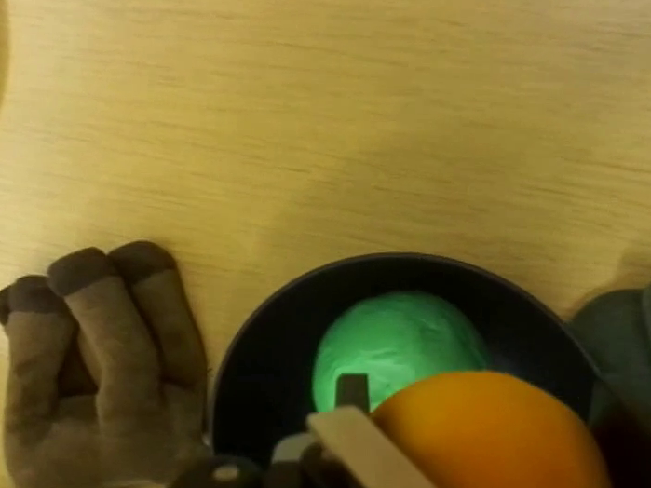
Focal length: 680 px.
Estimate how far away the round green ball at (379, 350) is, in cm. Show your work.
Physical size: about 6.9 cm
Edges: (312, 373), (469, 320)
Apparent size = sqrt((469 - 312)^2 + (373 - 320)^2) = 166 px
Depth = focal length * physical size / apparent size = 680 * 6.9 / 166 = 28.3 cm
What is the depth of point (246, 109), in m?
0.33
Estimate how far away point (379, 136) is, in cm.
31.8
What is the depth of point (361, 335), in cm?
27.3
